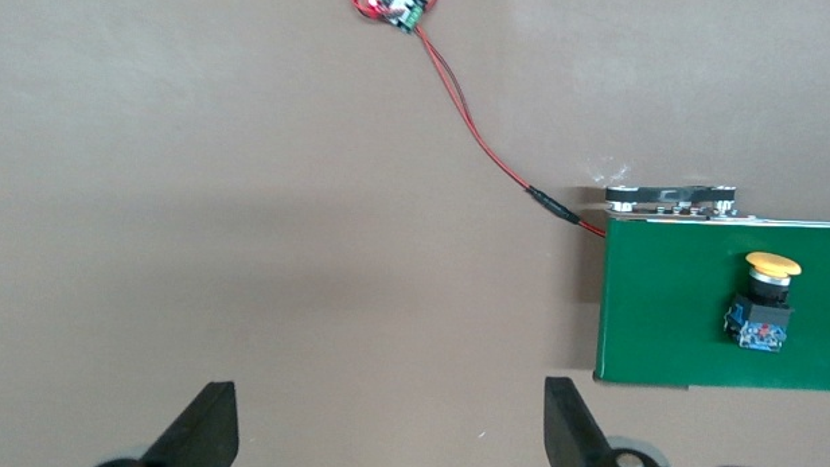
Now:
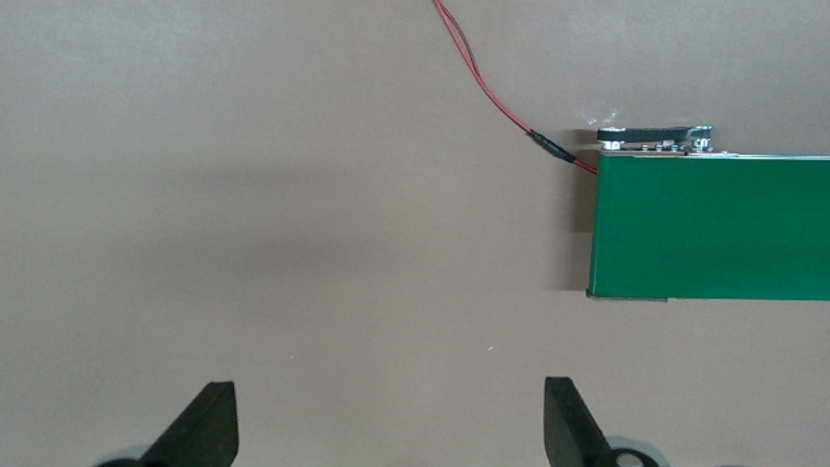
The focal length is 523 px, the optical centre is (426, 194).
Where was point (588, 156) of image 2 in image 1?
[595, 217]
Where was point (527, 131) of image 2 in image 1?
[526, 187]
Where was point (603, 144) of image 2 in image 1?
[612, 205]
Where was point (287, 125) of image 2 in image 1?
[257, 174]
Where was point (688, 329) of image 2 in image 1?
[710, 417]
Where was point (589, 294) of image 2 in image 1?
[597, 376]
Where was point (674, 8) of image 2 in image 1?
[690, 55]
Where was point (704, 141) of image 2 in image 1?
[727, 204]
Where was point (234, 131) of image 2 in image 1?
[198, 179]
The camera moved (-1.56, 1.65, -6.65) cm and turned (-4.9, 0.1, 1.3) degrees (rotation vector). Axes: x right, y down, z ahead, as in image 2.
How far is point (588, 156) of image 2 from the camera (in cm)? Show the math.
In image 1: (595, 217)
Lens distortion: small
Corrected for the turn = (595, 217) rotated by (4.9, -0.1, -1.3) degrees = (594, 168)
Disparity in y = 168 − 156 = 12 px
Pixels from centre = 168 − 194 = -26 px
Depth = (focal length × move down − pixels from centre × move ahead) ÷ disparity = (523 × 1.65 − (-26) × (-6.65)) ÷ 12 = (862.95 − 172.9) ÷ 12 = 690.05 ÷ 12 = 57.5 cm
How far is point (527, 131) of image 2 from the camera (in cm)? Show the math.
In image 1: (526, 187)
Lens distortion: small
Corrected for the turn = (526, 187) rotated by (4.9, -0.1, -1.3) degrees = (525, 140)
Disparity in y = 140 − 131 = 9 px, too small to triangulate
Depth by eye ≈ 57.6 cm
